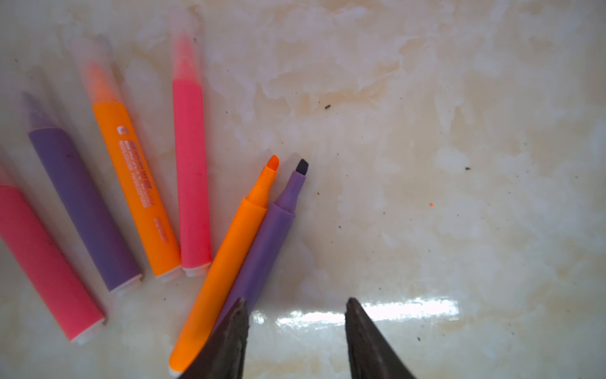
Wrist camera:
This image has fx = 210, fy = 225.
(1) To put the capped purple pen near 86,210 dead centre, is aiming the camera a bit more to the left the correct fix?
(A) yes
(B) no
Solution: A
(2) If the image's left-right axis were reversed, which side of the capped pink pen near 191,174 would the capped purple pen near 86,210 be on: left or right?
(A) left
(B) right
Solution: B
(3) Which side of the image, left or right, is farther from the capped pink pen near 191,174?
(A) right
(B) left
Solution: A
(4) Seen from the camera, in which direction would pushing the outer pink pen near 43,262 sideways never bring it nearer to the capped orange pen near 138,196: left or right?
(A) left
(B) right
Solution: A
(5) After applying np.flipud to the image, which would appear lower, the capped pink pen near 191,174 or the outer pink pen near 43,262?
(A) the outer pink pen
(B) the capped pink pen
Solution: B
